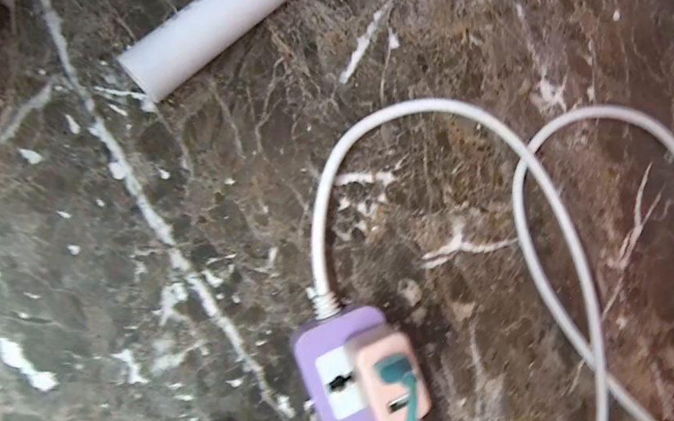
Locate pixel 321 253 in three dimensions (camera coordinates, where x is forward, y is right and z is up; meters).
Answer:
(0.308, -0.006, -0.023)

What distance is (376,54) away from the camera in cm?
33.7

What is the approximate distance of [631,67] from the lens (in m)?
0.365

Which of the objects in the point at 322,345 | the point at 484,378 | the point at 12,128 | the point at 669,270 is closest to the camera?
the point at 322,345

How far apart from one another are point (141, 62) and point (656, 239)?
342 millimetres

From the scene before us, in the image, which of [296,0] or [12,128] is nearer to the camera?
[12,128]

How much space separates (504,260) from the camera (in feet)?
1.103

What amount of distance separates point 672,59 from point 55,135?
0.399 metres

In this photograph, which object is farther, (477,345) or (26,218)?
(477,345)

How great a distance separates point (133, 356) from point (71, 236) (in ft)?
0.205

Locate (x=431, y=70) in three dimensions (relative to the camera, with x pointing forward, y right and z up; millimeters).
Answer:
(341, 62, 82)

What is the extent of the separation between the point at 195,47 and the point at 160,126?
0.044 meters

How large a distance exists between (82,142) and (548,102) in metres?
0.273

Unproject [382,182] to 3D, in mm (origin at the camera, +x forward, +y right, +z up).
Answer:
(330, 30, 15)

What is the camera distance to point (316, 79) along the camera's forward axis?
0.330 m

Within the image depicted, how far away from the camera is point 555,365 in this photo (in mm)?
334

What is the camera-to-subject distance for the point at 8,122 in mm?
306

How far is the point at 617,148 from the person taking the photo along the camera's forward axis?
0.357 m

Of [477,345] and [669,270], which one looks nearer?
[477,345]

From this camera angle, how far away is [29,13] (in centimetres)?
31.3

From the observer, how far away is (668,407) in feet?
1.128

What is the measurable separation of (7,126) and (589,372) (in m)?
0.355

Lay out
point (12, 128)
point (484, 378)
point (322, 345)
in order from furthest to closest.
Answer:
point (484, 378) > point (12, 128) > point (322, 345)
